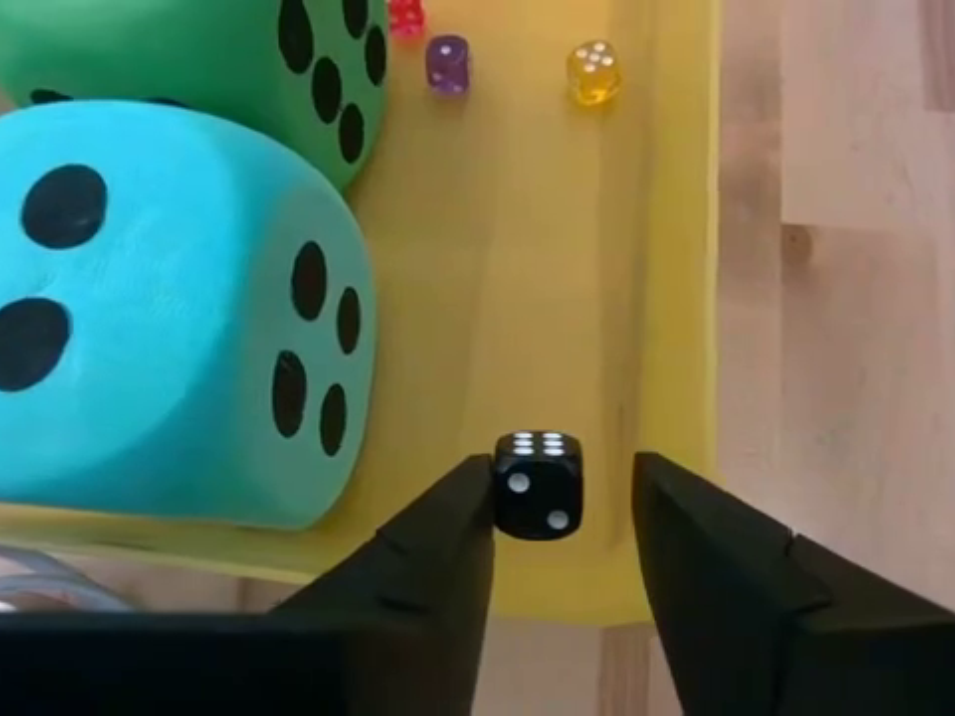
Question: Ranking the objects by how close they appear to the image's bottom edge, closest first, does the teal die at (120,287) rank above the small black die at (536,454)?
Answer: No

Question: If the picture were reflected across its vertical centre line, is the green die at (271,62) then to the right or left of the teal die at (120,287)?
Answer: Left

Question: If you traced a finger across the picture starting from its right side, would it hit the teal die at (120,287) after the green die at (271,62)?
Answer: Yes

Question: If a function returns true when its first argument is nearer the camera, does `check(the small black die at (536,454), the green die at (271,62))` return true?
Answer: Yes

